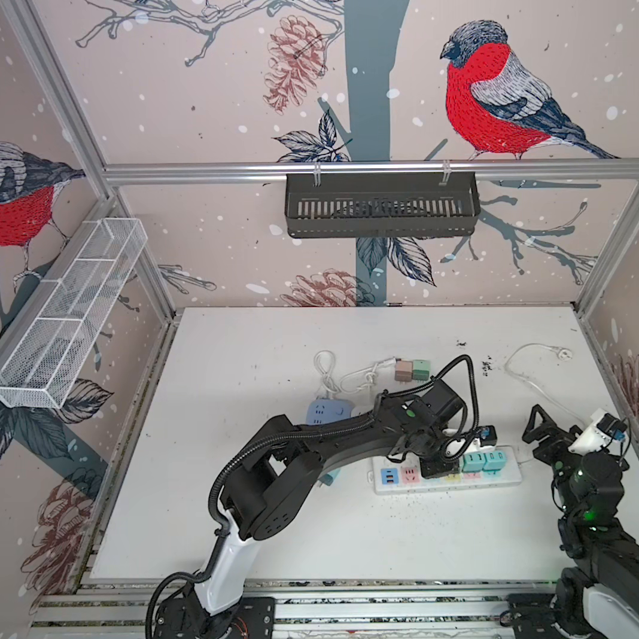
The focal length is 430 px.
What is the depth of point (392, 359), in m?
1.093
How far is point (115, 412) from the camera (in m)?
1.034
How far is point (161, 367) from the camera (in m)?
1.128
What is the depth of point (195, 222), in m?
1.071
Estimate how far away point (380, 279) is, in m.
1.213
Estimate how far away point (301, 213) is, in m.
0.948
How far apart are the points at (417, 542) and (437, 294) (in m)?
0.679
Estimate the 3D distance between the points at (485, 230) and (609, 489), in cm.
68.0
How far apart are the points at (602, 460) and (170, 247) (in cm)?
105.3
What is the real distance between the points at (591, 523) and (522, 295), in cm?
71.3
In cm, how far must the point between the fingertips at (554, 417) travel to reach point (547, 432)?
10.1
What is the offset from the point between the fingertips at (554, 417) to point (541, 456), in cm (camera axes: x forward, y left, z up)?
-7.1, 5.5, -5.9
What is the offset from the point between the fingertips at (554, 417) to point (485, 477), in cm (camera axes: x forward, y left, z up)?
3.6, 12.4, -12.8
